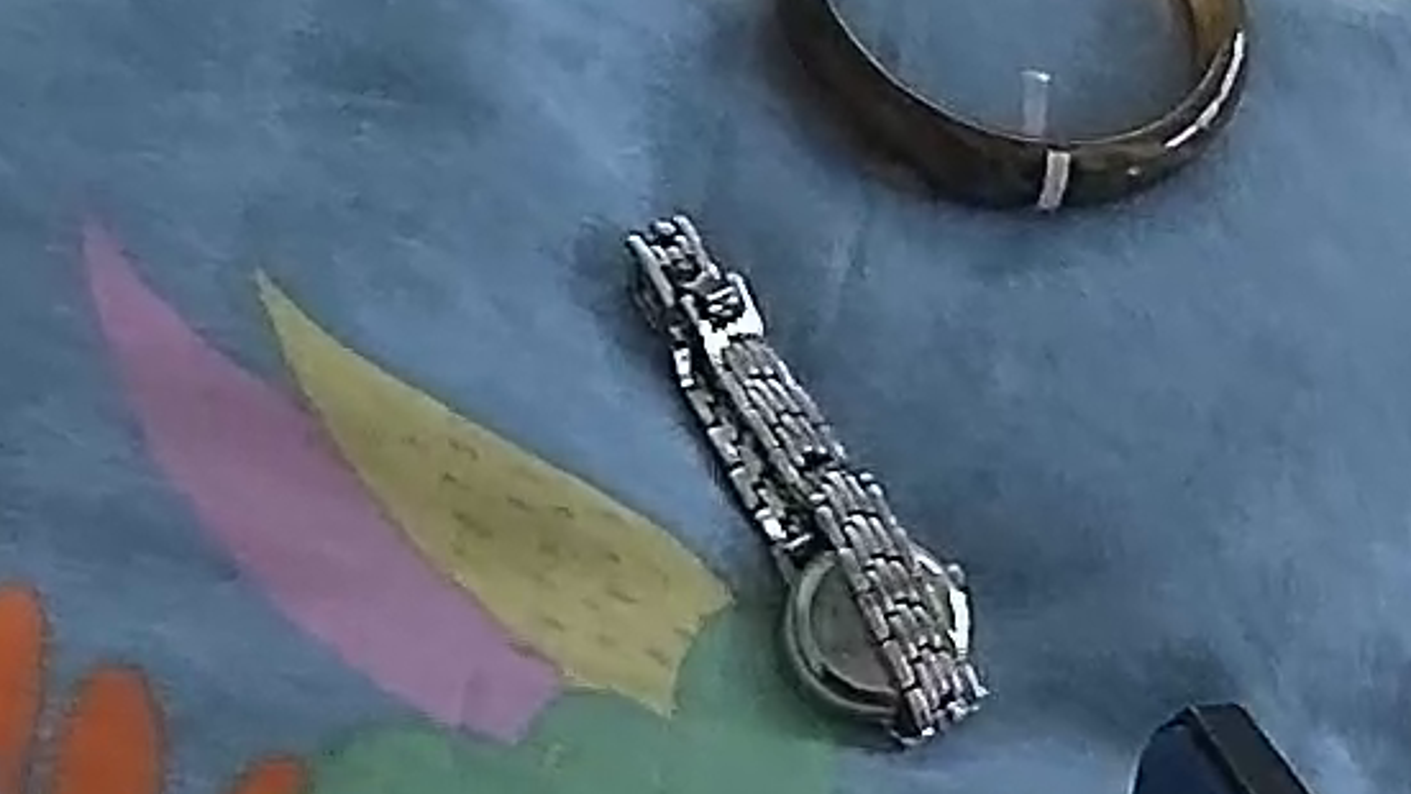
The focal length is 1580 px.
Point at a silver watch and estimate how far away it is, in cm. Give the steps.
Pixel: (805, 482)
Edge pixels: (733, 269), (921, 740)
Span in pixels = sqrt((921 - 733)**2 + (740 - 269)**2) = 507 px
True span ~ 6.5 cm
Distance = focal length * true span / span in pixels = 1580 * 6.5 / 507 = 20.3 cm
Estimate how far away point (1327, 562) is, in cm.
19.0
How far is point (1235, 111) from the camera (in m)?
0.225
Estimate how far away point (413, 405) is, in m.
0.194
